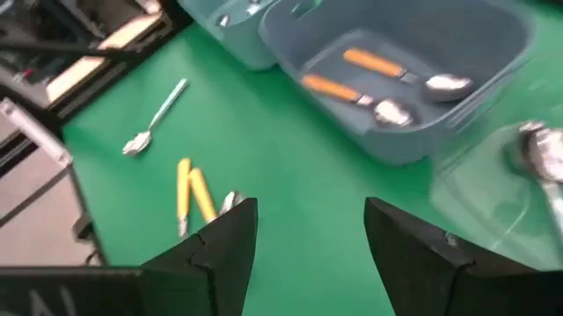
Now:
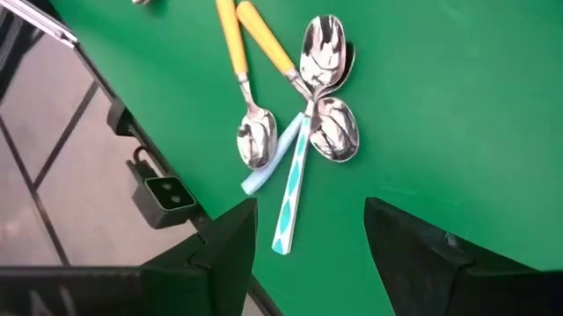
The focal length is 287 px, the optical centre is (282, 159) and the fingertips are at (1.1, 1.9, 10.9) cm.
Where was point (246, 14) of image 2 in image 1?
[195, 178]
